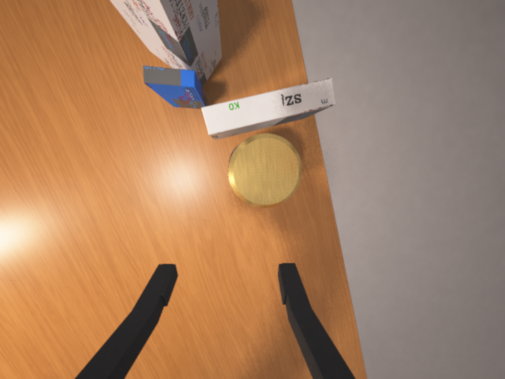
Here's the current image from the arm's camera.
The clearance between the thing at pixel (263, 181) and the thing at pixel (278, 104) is 1.2 cm.
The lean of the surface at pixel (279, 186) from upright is 90°.
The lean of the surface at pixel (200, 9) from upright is 0°.
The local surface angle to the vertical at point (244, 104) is 90°.
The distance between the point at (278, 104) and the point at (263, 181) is 8.1 cm.
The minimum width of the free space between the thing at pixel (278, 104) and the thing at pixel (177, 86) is 1.6 cm.
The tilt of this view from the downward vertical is 13°.
